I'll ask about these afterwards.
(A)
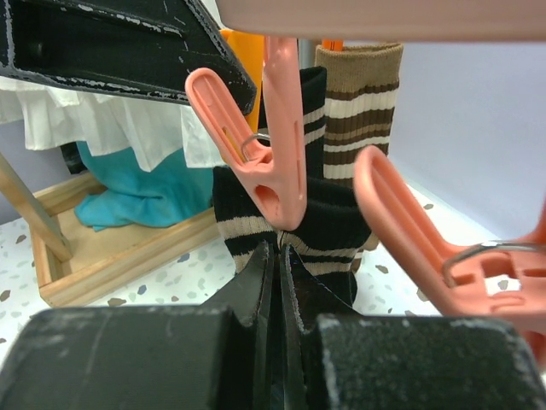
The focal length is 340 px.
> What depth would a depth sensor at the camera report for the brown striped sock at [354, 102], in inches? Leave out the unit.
10.1
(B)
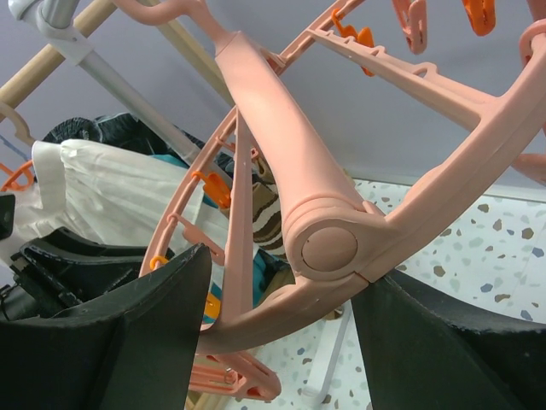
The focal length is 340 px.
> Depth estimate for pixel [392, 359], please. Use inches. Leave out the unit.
3.6
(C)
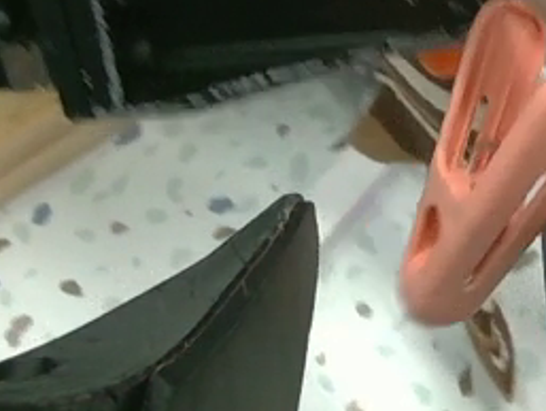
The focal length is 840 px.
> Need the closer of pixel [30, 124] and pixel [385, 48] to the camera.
pixel [385, 48]
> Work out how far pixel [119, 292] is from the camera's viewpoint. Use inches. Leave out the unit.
20.8
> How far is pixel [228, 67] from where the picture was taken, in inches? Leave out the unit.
6.0
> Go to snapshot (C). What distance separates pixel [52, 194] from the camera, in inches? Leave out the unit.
22.6
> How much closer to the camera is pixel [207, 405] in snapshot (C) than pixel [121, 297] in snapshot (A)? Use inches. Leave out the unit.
14.9
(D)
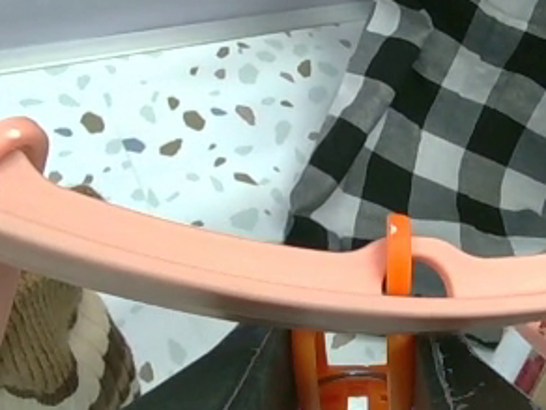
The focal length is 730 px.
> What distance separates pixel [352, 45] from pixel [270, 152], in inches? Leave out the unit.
5.7
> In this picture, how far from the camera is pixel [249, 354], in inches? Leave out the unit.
4.3
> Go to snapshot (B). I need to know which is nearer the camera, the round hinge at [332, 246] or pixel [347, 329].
round hinge at [332, 246]
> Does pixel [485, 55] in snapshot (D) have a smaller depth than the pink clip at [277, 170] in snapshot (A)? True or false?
false
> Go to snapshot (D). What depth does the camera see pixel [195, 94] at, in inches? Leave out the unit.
22.6
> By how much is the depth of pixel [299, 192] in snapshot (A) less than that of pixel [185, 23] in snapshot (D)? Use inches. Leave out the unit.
20.1
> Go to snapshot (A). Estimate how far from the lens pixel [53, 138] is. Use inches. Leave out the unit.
17.4
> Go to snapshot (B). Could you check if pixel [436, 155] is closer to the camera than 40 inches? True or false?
true
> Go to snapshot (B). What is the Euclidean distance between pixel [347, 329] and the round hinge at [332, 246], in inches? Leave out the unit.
19.7
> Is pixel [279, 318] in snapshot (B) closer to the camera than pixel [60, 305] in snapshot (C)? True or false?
true
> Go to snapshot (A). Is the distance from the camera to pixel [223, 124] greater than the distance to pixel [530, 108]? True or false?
false
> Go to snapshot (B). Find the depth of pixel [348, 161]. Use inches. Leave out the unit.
30.4
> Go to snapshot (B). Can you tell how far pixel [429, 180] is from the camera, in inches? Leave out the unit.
3.9
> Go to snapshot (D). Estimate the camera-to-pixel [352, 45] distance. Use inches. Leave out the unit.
25.2
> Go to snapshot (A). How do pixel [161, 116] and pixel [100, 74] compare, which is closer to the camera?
pixel [100, 74]
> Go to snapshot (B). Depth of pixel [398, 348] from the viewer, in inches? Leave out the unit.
3.4
